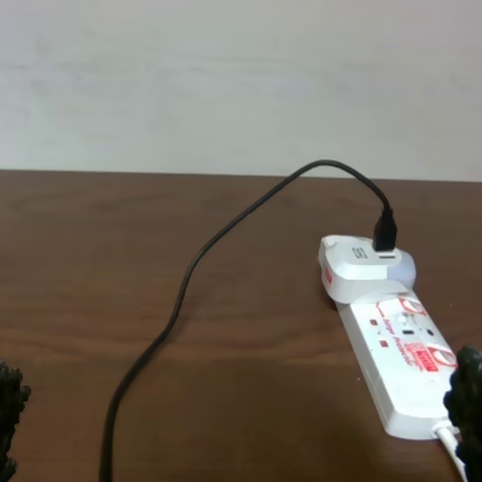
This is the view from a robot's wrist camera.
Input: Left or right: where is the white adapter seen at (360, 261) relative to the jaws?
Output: It's right for the white adapter seen at (360, 261).
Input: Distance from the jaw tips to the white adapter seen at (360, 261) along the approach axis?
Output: Approximately 23.4 cm.
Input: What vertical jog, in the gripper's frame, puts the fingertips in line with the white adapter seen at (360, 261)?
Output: Move 8.8 cm down.
